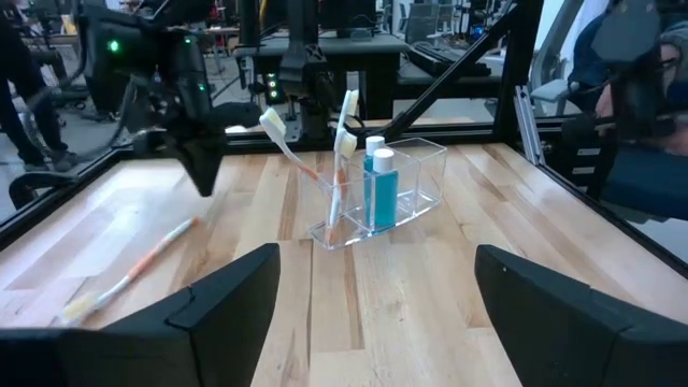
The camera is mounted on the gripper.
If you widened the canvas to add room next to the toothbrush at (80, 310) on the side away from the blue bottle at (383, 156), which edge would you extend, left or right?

left

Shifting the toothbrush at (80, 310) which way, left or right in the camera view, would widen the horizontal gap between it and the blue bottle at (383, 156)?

left

